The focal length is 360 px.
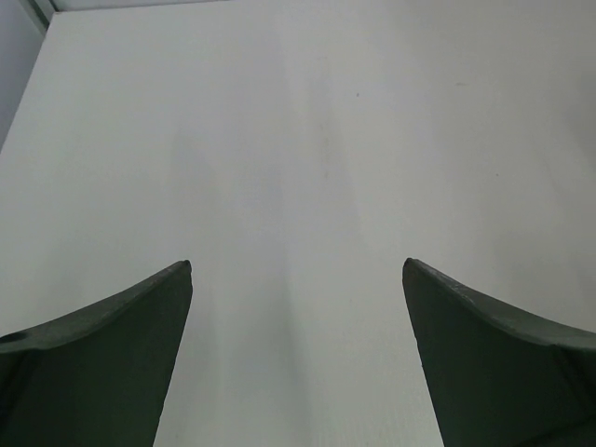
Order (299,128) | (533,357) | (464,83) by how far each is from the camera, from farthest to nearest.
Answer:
(464,83) → (299,128) → (533,357)

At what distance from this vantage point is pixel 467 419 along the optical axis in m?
0.09

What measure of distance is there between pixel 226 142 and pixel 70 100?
17.5cm

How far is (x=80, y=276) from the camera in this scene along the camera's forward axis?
0.891ft

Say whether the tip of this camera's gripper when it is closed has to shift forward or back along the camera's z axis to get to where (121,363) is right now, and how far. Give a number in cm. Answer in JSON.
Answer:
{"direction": "back", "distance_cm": 5.7}

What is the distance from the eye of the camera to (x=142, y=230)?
0.29 m

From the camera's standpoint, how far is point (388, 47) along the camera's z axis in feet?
1.29

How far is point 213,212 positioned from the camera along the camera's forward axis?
0.972 ft

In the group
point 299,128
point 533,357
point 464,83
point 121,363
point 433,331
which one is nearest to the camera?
point 533,357

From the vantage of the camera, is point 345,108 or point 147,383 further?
point 345,108

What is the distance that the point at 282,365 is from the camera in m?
0.24

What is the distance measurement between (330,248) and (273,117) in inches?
5.72

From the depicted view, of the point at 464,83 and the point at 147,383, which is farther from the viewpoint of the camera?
the point at 464,83

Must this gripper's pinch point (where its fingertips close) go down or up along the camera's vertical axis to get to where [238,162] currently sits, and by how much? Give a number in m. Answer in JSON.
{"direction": "up", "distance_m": 0.074}

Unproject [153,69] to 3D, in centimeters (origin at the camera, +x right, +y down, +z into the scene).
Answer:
(-15.7, -16.6, 38.2)

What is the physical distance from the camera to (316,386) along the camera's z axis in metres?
0.23

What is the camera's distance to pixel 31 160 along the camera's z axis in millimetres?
327

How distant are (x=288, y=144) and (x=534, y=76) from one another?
26.4 centimetres

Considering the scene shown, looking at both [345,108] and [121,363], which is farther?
[345,108]

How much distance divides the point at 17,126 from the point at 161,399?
0.36m

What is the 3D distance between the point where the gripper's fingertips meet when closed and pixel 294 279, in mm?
120

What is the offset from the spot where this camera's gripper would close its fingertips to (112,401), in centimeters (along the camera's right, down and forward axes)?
(-4.4, 2.5, -6.2)

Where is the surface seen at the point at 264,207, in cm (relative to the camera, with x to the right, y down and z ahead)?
(-3.0, -1.6, 29.8)

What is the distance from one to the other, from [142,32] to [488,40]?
1.273 ft

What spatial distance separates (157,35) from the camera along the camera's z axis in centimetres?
40.9

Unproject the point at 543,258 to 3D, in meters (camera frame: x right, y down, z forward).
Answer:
(0.183, 0.024, 0.272)

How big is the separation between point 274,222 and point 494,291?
0.17m
